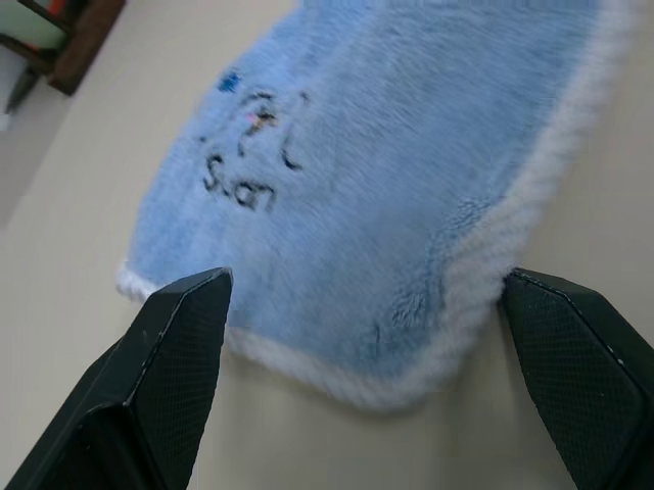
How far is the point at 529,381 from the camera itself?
83 mm

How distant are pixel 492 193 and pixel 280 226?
0.06m

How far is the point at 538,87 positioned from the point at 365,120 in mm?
45

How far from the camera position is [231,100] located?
0.543 ft

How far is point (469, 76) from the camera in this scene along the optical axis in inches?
4.09

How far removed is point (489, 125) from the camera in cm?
9.8

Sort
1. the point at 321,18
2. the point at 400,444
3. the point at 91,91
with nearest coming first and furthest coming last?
the point at 400,444
the point at 321,18
the point at 91,91

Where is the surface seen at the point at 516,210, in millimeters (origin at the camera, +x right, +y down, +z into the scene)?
(42, -8, 90)

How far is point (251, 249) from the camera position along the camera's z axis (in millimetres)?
133

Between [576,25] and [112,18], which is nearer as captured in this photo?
[576,25]

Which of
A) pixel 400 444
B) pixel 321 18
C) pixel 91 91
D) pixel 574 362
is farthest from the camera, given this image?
pixel 91 91

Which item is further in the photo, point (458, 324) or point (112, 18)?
point (112, 18)

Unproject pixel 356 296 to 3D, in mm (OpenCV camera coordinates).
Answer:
(7, 13, 104)

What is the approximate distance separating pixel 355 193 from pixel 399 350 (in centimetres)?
4.5

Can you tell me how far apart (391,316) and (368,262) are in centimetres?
1.6

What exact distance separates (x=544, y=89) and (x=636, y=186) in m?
0.03

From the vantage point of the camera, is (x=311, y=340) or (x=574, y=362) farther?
(x=311, y=340)

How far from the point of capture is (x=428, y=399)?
0.298 feet

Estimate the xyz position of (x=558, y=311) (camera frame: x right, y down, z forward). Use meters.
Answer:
(0.043, 0.012, 0.075)

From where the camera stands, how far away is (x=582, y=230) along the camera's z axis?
0.09 metres

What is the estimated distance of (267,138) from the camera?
14.4cm

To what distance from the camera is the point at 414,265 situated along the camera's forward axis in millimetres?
97

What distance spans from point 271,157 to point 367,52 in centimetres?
4.6
